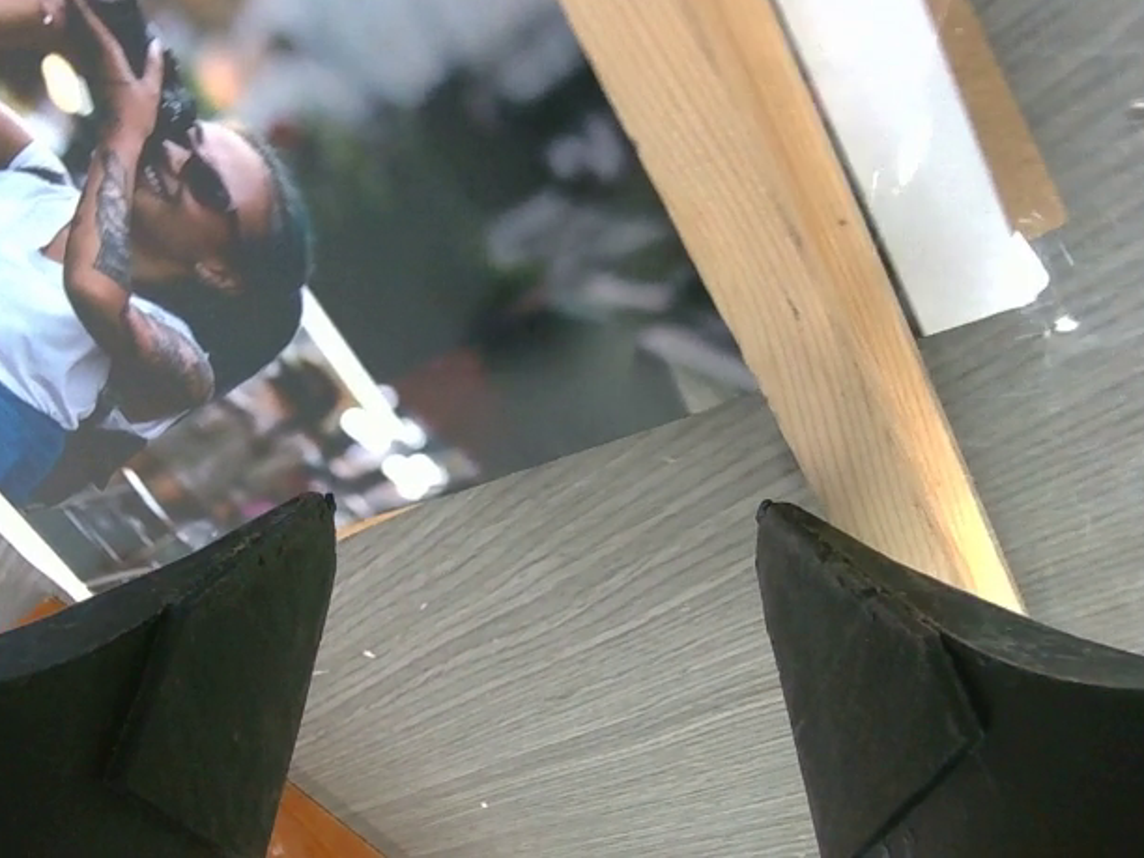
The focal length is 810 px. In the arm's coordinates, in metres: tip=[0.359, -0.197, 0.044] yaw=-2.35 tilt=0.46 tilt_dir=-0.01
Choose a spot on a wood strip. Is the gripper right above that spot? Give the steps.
Wood strip: pixel (672, 17)
Where the gripper would land: (582, 447)
Offset right in the picture ≈ 0.017 m
Offset up in the picture ≈ 0.083 m
Picture right, in the arm's axes = (cos(yaw), sin(yaw)) = (cos(-2.35), sin(-2.35)) = (-0.703, -0.711)
Picture up, in the arm's axes = (-sin(yaw), cos(yaw)) = (0.711, -0.703)
Move = offset right · picture right + offset up · picture up = 0.017 · (-0.703, -0.711) + 0.083 · (0.711, -0.703) = (0.047, -0.070) m
Goal = tip + move = (0.359, -0.197) + (0.047, -0.070) = (0.406, -0.267) m
Distance to move = √(0.047² + (-0.070)²) = 0.084 m
Lined up (within 0.02 m)? 0.084 ≥ 0.02, so no
